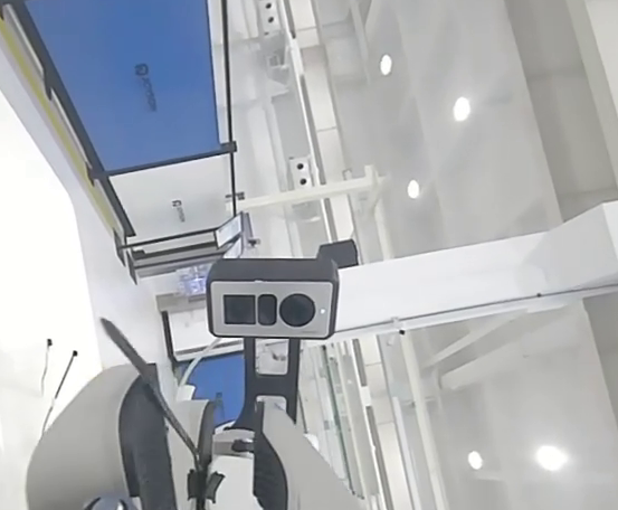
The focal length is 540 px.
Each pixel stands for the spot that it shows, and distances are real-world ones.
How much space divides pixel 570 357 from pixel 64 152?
347.0cm

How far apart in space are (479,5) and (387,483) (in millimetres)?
3899

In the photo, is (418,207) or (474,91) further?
(418,207)

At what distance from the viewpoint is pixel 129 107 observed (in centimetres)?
308.2

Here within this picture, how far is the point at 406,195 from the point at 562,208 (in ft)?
5.236

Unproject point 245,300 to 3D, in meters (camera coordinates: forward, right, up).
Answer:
(0.260, -0.032, -0.022)

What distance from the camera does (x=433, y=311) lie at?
3029 millimetres

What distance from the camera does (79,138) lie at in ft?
10.436

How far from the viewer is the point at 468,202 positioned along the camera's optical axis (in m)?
4.334

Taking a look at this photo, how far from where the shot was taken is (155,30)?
2.686m

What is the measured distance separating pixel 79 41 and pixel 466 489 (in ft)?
14.123

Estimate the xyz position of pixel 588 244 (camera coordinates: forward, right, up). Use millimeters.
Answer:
(2983, 1391, 12)

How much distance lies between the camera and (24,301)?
0.472 m

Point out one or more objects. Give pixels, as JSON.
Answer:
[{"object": "thin black zip tie", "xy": [157, 396]}]

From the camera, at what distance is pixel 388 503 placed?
15.851ft

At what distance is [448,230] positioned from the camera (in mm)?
4543

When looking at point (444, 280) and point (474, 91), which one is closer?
point (444, 280)

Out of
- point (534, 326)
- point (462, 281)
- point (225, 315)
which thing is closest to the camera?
point (225, 315)
